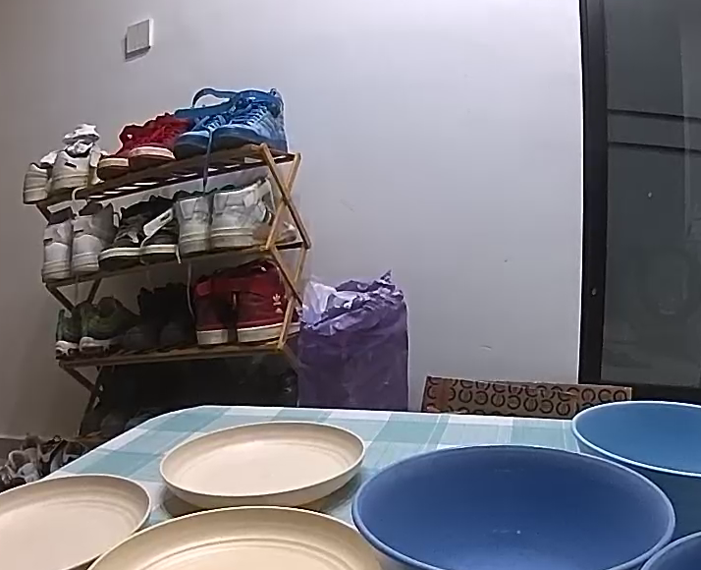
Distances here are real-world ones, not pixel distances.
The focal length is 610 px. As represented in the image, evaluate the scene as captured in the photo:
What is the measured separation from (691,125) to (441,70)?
3.320ft

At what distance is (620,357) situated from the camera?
1.945 meters

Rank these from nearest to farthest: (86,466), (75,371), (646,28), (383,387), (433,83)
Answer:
(86,466)
(383,387)
(433,83)
(75,371)
(646,28)

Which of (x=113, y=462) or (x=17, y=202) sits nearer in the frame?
(x=113, y=462)

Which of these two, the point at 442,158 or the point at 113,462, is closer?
the point at 113,462

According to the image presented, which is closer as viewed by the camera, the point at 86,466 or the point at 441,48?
the point at 86,466

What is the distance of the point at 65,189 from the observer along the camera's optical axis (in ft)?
4.558

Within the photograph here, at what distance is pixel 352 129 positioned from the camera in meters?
1.472

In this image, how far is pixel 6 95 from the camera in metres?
1.859

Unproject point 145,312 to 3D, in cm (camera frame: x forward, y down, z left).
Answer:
(146.5, 4.5, 51.5)

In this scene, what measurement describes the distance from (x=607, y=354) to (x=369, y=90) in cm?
121.6

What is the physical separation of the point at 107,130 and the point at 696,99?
1889mm

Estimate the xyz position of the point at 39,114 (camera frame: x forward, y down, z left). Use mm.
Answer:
(1808, -640, 1048)

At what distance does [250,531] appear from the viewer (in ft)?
1.352

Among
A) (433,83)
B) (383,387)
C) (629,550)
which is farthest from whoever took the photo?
(433,83)

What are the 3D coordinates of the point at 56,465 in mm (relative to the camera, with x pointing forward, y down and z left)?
(1574, 466, 882)

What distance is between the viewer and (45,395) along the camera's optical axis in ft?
6.221

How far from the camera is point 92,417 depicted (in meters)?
1.507

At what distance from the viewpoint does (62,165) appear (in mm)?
1382

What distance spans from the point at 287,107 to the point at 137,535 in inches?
51.23

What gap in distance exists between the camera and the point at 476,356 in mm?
1416

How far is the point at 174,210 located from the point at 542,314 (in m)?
0.877

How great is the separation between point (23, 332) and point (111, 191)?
0.757 m
